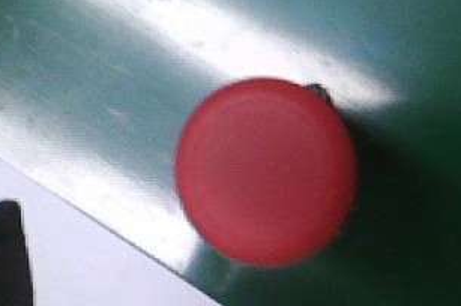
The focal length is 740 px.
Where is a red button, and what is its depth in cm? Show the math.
Location: (266, 170)
Endpoints: (265, 78), (265, 266)
Span in the image = 266 - 78 = 188 px
True span ≈ 3.6 cm
Distance from the camera = focal length × true span / span in the image = 740 × 3.6 / 188 = 14.2 cm
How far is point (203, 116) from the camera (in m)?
0.150
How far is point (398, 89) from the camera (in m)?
0.219
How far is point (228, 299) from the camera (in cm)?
21.9
